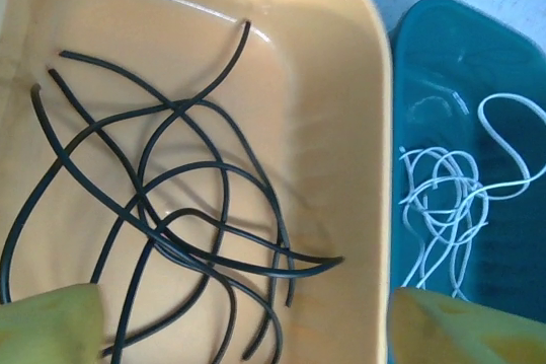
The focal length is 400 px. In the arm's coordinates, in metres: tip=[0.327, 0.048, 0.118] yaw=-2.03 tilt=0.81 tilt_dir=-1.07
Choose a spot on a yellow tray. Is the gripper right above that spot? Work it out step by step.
Yellow tray: at (352, 123)
Spot straight below the gripper: (135, 269)
Offset right in the picture ≈ 0.094 m
Offset up in the picture ≈ 0.071 m
Picture right, in the arm's axes = (cos(yaw), sin(yaw)) = (cos(-2.03), sin(-2.03)) = (-0.443, -0.896)
Picture up, in the arm's axes = (-sin(yaw), cos(yaw)) = (0.896, -0.443)
Move = offset right * picture right + offset up * picture up = 0.094 * (-0.443, -0.896) + 0.071 * (0.896, -0.443) = (0.022, -0.116) m
Target = tip + move = (0.327, 0.048) + (0.022, -0.116) = (0.349, -0.068) m
Distance to move = sqrt(0.022^2 + (-0.116)^2) = 0.118 m
Lined up (within 0.02 m)? 0.118 >= 0.02, so no
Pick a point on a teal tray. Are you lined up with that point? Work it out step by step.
Teal tray: at (514, 265)
Spot straight below the gripper: (135, 269)
Offset right in the picture ≈ 0.255 m
Offset up in the picture ≈ -0.007 m
Picture right, in the arm's axes = (cos(yaw), sin(yaw)) = (cos(-2.03), sin(-2.03)) = (-0.443, -0.896)
Picture up, in the arm's axes = (-sin(yaw), cos(yaw)) = (0.896, -0.443)
Move = offset right * picture right + offset up * picture up = 0.255 * (-0.443, -0.896) + (-0.007) * (0.896, -0.443) = (-0.119, -0.225) m
Target = tip + move = (0.327, 0.048) + (-0.119, -0.225) = (0.208, -0.177) m
Distance to move = sqrt((-0.119)^2 + (-0.225)^2) = 0.255 m
Lined up (within 0.02 m)? 0.255 >= 0.02, so no
